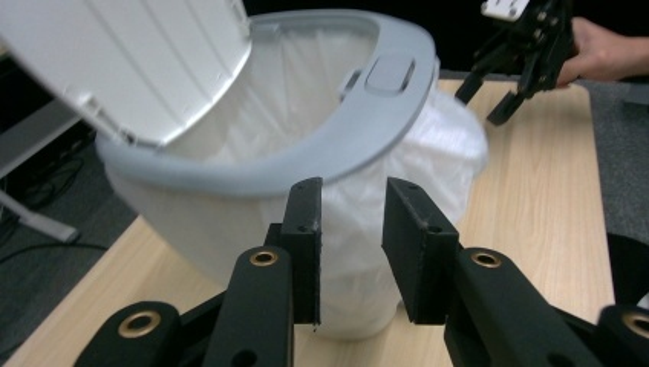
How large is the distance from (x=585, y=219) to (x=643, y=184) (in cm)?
97.7

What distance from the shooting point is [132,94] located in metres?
0.207

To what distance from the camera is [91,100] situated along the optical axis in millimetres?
186

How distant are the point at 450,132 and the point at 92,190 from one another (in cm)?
200.4

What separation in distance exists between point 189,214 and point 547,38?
0.407 metres

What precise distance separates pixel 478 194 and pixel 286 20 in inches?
11.98

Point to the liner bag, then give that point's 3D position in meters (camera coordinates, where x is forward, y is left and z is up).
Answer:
[450,138], at (0.159, -0.060, 0.022)

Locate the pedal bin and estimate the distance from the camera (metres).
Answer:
(253, 222), 0.167 metres

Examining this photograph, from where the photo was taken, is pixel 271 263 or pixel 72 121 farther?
pixel 72 121

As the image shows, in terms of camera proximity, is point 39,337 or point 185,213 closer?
point 185,213

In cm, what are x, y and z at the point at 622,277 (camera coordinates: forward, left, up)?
(39.9, -36.0, -11.3)

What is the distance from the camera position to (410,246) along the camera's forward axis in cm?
8.1

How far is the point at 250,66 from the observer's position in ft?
0.974

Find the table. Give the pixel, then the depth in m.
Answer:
[544,207], 0.384 m

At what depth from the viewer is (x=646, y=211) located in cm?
97.5

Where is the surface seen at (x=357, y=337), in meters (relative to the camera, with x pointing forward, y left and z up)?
(0.321, -0.032, -0.149)

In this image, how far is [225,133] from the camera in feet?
0.957

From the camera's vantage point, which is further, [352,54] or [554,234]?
[554,234]

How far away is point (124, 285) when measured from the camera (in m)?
0.434

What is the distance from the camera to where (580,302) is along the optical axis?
310mm

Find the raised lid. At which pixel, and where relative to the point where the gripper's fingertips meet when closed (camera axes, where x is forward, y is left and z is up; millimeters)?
[130, 63], offset (92, 131, 83)
